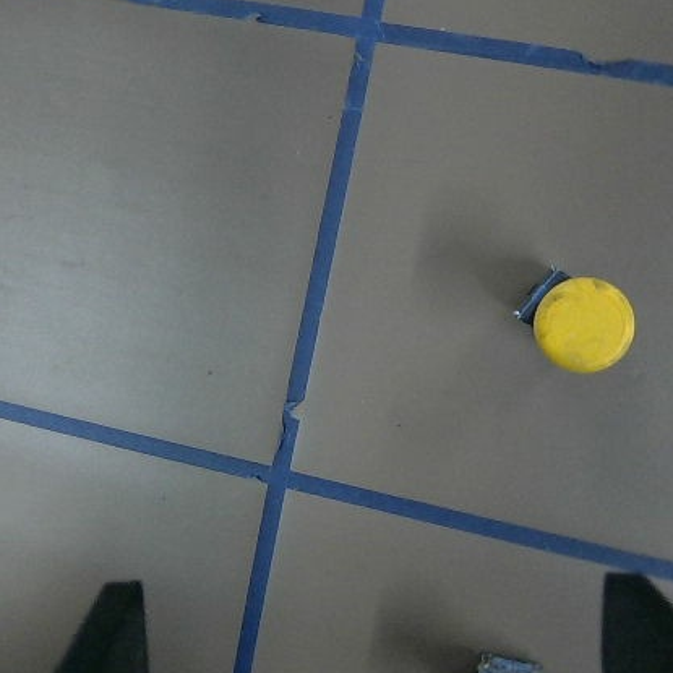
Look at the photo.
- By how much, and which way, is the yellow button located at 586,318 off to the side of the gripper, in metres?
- Measured left/right from the fingertips, the yellow button located at 586,318 sits 0.097 metres to the right.
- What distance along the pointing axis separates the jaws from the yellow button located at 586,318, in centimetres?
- The approach-axis offset between the TCP and the yellow button located at 586,318 is 15.1 centimetres.
